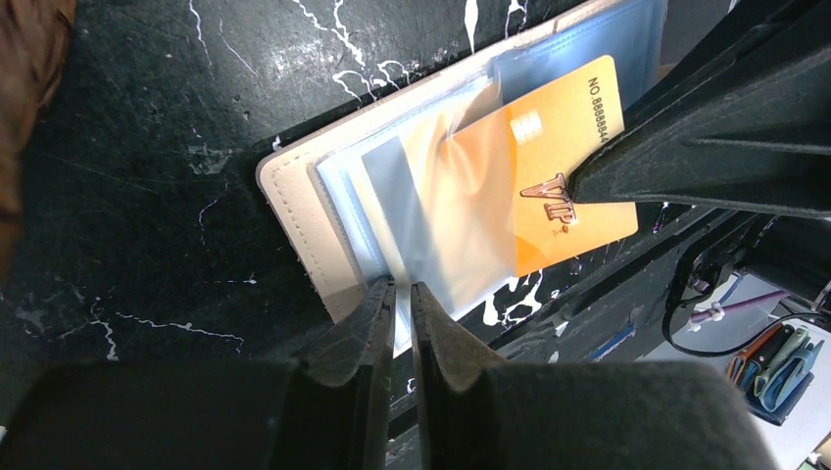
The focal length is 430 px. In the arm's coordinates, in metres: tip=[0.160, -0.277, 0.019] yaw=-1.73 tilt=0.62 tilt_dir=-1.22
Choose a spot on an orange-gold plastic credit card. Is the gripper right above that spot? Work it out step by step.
Orange-gold plastic credit card: pixel (549, 196)
Spot straight below the gripper: (399, 287)
Gap right in the image: about 0.056 m
Gap up in the image: about 0.026 m
Image right, in the arm's axes = (cos(yaw), sin(yaw)) = (cos(-1.73), sin(-1.73)) = (-0.159, -0.987)
Image up, in the arm's axes = (-sin(yaw), cos(yaw)) = (0.987, -0.159)
Move = gap right * image right + gap up * image up = 0.056 * (-0.159, -0.987) + 0.026 * (0.987, -0.159) = (0.017, -0.059) m
New position = tip + move = (0.160, -0.277) + (0.017, -0.059) = (0.177, -0.336) m
Length of the move = sqrt(0.017^2 + (-0.059)^2) = 0.061 m
Lined up (within 0.02 m)? 0.061 >= 0.02, so no
